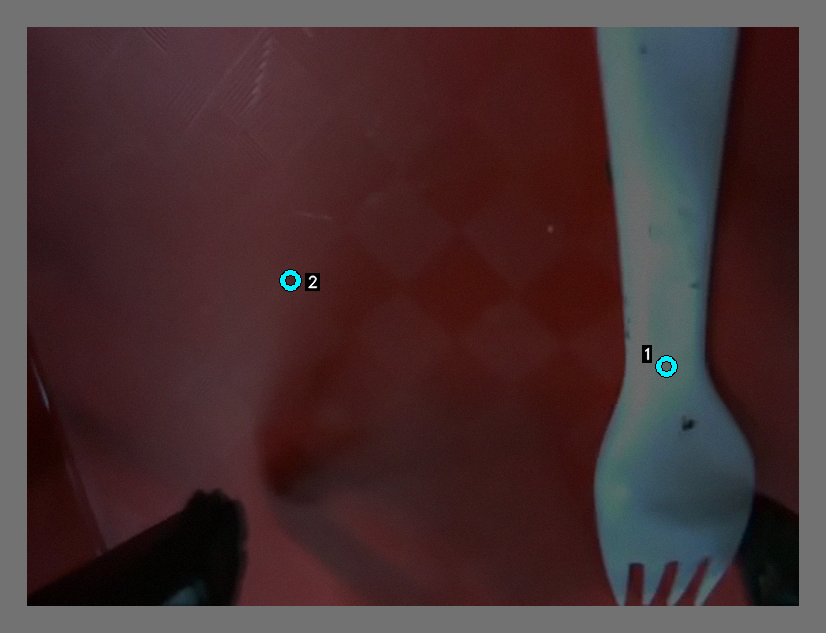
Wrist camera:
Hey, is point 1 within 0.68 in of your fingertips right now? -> no
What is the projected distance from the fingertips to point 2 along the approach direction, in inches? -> 0.4 in
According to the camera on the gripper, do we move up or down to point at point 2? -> up
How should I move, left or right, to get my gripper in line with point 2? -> left
